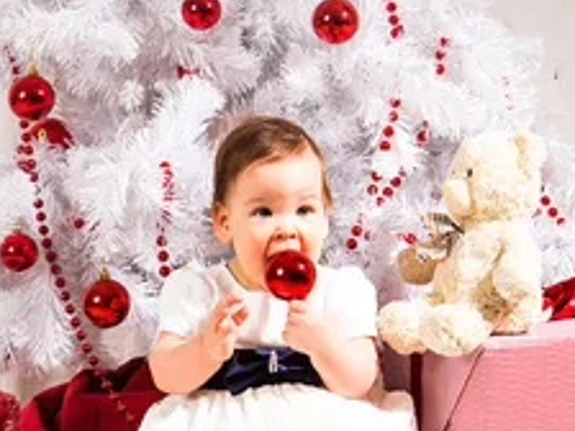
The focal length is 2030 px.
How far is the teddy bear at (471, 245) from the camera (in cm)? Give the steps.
Edge pixels: (467, 140), (467, 356)
True span: about 23.7 cm
Span in the image = 356 - 140 = 216 px
Distance from the camera = focal length * true span / span in the image = 2030 * 23.7 / 216 = 222.7 cm
